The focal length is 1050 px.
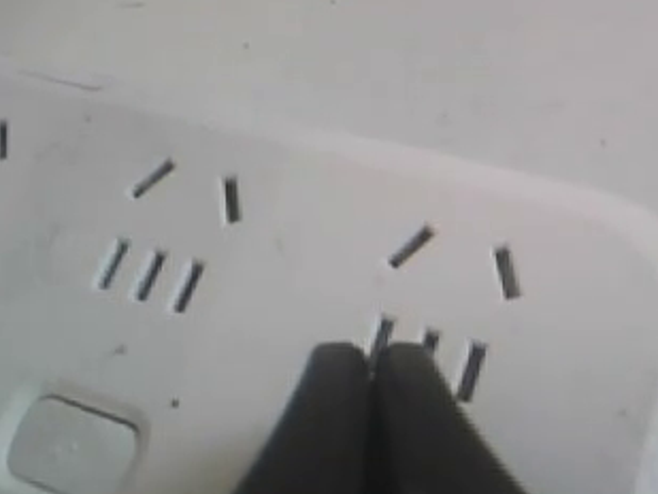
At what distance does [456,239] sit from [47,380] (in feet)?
0.176

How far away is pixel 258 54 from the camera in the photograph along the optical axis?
19.0 cm

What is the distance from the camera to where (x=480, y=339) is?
125 millimetres

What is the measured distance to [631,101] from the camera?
0.170 metres

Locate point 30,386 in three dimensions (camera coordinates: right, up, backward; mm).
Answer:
(-37, -17, -133)

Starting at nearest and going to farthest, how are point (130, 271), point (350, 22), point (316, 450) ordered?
point (316, 450)
point (130, 271)
point (350, 22)

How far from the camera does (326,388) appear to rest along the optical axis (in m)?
0.115

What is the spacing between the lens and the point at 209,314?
133mm

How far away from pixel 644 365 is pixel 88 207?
0.074 meters

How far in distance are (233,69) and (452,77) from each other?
40 mm

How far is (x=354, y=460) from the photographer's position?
9.7 centimetres

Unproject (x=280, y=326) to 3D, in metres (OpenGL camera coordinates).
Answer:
(-0.006, -0.010, -0.131)

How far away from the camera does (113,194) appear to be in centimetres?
14.2

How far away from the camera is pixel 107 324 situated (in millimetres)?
135

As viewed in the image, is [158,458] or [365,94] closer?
[158,458]

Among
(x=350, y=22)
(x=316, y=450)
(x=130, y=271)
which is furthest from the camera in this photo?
(x=350, y=22)

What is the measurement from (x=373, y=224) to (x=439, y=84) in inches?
2.11

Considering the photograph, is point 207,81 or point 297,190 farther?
point 207,81

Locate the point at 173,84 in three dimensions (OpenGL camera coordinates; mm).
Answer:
(-29, 30, -191)

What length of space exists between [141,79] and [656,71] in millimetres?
92

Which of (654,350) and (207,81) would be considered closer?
(654,350)

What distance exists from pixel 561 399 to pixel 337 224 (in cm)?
3.5

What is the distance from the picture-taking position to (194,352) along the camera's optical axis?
0.430 feet
